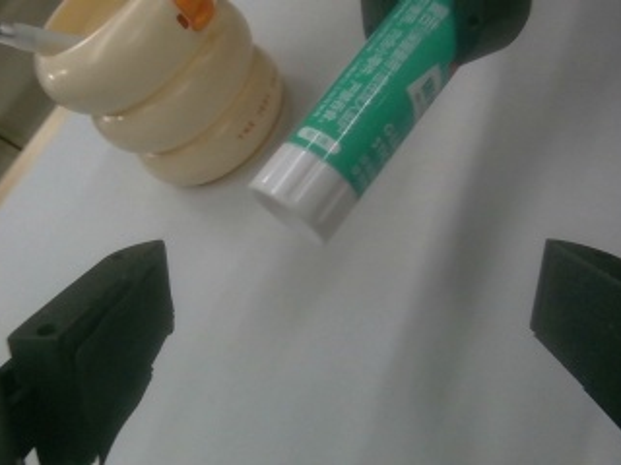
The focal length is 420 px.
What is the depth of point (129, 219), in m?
0.274
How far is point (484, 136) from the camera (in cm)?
18.6
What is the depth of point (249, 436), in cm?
16.9
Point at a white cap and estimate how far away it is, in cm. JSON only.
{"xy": [301, 188], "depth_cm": 10.0}
